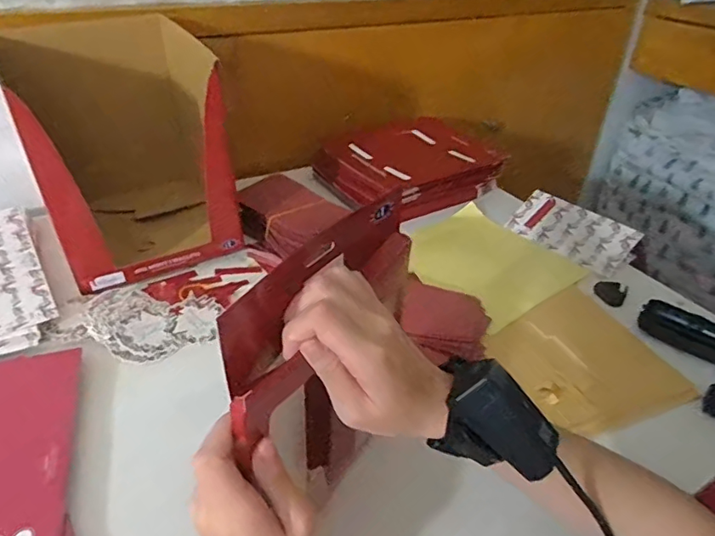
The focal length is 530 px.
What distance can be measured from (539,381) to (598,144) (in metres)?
1.157

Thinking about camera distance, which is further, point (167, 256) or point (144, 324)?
point (167, 256)

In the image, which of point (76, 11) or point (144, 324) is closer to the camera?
point (144, 324)

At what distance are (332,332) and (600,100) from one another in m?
1.404

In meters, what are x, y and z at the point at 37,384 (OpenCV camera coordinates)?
(-0.296, 0.108, 0.495)

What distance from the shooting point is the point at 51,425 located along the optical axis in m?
0.463

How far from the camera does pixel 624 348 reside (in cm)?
58.9

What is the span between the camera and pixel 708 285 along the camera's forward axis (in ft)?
4.475

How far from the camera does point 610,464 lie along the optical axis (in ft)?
1.127

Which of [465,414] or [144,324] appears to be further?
[144,324]

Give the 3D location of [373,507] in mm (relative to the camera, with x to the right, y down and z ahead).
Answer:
(12, 177, 386)

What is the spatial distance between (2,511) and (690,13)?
153.7 centimetres

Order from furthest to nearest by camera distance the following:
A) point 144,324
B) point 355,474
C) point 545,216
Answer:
point 545,216
point 144,324
point 355,474

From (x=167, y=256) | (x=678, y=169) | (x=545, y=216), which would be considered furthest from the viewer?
(x=678, y=169)

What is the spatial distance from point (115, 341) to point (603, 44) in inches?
52.38

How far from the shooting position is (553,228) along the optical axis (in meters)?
0.781

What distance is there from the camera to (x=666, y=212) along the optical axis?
1.339 m

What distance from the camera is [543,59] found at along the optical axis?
4.288 ft

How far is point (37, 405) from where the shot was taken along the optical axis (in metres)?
0.478

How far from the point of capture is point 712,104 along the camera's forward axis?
1.333m

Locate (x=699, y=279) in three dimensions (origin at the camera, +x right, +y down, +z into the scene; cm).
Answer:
(89.4, 3.2, 137.1)

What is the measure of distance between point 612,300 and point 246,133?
27.40 inches

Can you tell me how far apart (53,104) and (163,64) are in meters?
0.152
